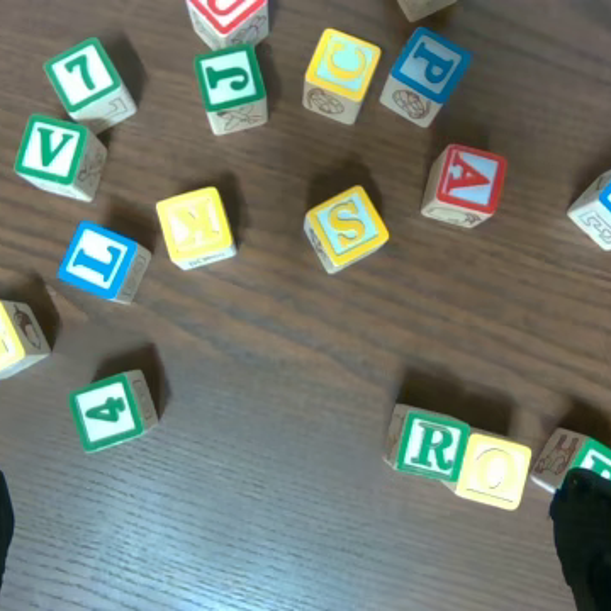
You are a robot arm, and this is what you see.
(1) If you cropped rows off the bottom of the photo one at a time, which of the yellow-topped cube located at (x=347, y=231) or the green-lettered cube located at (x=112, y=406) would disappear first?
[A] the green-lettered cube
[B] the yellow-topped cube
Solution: A
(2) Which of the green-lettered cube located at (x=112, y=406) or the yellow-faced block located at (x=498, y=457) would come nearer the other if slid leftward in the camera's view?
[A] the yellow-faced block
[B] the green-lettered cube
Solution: A
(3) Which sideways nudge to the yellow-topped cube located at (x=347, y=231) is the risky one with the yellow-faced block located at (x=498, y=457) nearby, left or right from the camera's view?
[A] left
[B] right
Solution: B
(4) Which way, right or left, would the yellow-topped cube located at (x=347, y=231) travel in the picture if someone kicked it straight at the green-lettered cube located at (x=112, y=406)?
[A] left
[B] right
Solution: A
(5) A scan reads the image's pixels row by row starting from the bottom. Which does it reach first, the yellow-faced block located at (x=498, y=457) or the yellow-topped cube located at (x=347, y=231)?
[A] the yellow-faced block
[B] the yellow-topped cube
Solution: A
